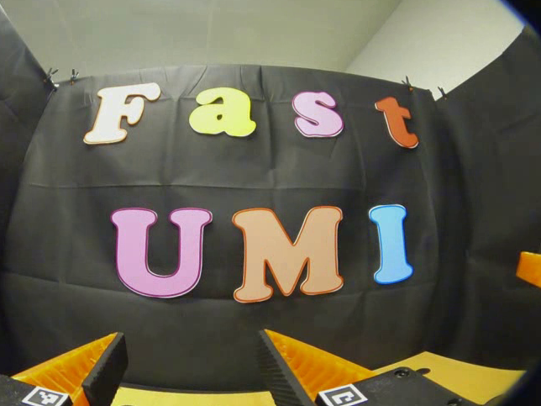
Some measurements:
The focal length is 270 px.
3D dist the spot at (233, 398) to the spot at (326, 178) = 30 inches
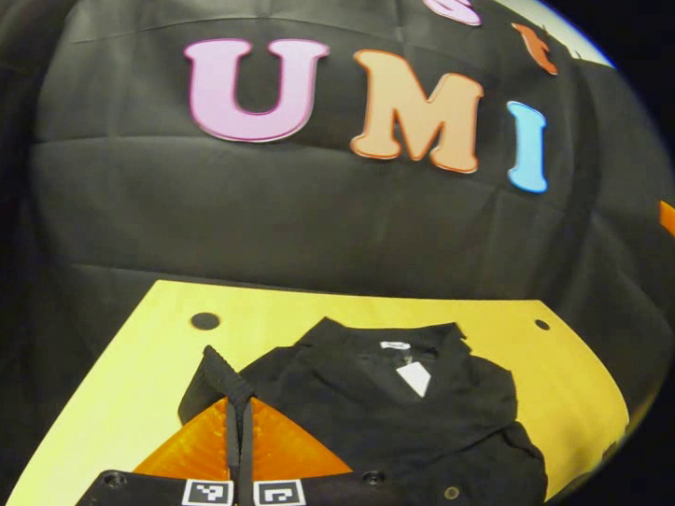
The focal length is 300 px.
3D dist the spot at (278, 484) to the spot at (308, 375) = 13 inches
